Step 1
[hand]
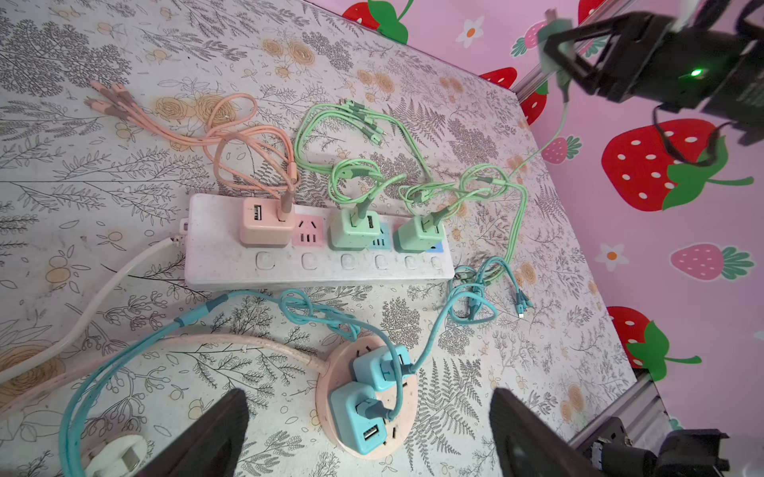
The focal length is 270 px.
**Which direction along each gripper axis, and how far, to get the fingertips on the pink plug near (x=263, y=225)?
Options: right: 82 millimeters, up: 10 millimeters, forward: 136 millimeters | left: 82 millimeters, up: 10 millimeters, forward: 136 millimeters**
left: 82 millimeters, up: 10 millimeters, forward: 136 millimeters

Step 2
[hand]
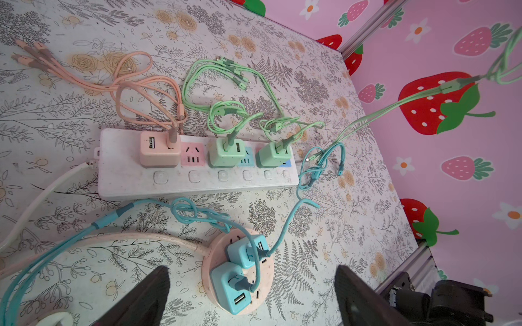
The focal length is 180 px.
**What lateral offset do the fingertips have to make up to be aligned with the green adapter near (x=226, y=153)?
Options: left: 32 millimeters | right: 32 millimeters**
left: 32 millimeters

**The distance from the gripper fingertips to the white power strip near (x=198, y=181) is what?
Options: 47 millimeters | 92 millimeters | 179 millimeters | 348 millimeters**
179 millimeters

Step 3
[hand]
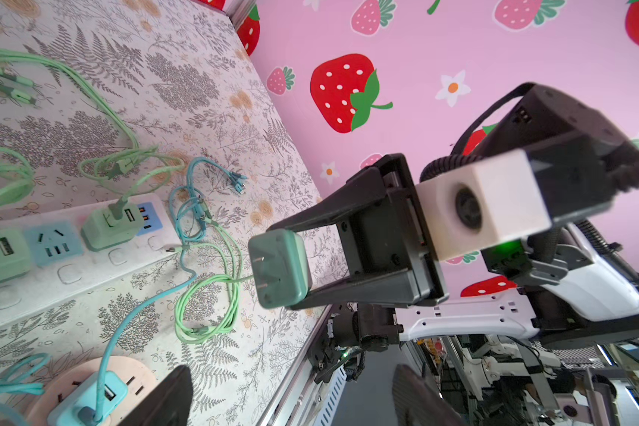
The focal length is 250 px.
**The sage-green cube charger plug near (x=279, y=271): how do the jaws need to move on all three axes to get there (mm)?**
Left: 7 millimeters, up: 7 millimeters, forward: 56 millimeters

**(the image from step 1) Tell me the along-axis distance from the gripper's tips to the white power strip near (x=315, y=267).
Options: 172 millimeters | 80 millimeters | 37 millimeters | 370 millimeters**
172 millimeters

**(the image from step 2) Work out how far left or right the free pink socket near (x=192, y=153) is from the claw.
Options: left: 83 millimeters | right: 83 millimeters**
left: 83 millimeters

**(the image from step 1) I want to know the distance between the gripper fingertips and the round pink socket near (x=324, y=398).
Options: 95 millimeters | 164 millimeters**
164 millimeters

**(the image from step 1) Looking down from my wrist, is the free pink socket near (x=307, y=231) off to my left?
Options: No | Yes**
Yes

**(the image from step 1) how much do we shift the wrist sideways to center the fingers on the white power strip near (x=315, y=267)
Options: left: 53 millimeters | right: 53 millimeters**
left: 53 millimeters

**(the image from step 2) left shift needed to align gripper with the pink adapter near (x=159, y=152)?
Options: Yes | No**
Yes

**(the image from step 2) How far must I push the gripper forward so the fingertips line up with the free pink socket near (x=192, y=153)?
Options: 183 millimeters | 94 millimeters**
183 millimeters

